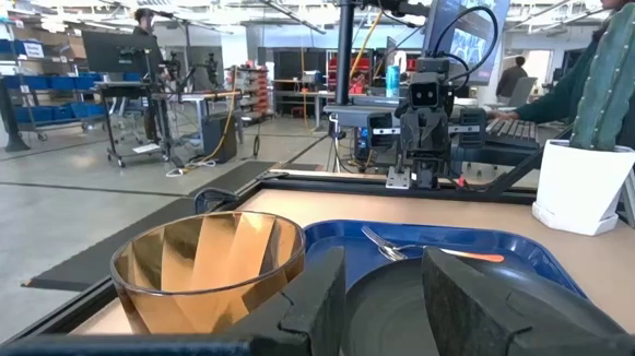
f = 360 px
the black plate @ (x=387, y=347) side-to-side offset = right: 2 centimetres
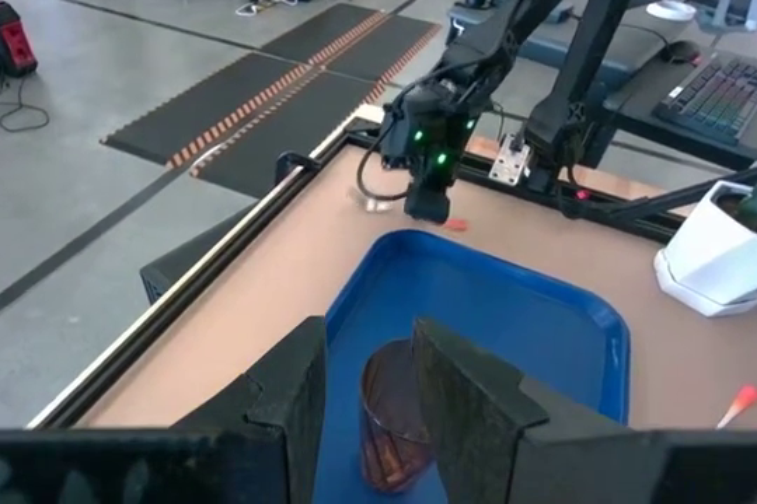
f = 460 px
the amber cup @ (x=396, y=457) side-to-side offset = right: 4 centimetres
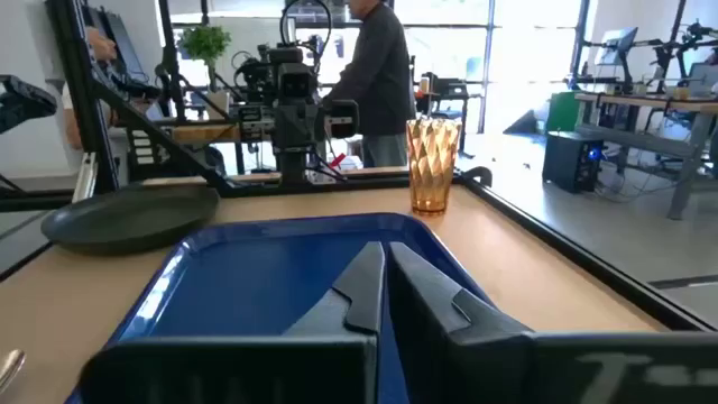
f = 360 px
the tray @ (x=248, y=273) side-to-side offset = left: 16 centimetres
